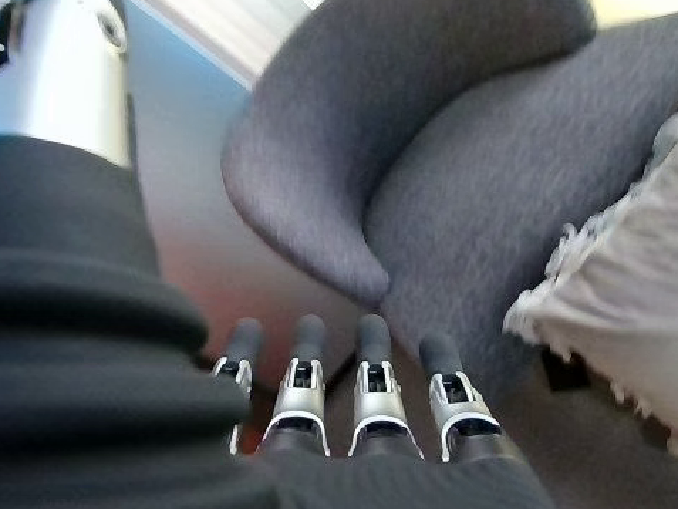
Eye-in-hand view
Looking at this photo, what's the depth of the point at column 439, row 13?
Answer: About 90.4 centimeters.
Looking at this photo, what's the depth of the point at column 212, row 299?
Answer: About 132.9 centimeters.
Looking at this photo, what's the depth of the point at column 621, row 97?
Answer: About 63.0 centimeters.
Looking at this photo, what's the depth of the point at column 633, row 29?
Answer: About 69.7 centimeters.
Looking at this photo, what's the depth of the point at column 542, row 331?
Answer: About 58.2 centimeters.
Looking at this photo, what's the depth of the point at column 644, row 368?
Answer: About 54.2 centimeters.
